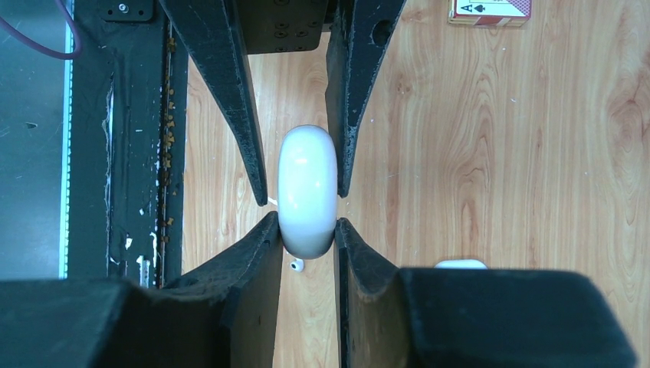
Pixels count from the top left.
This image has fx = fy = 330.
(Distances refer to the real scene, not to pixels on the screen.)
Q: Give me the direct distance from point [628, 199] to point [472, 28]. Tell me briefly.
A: About 28.2 cm apart.
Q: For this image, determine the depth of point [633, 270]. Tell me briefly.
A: Close to 39.7 cm.
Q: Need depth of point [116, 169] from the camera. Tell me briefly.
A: Close to 42.2 cm.
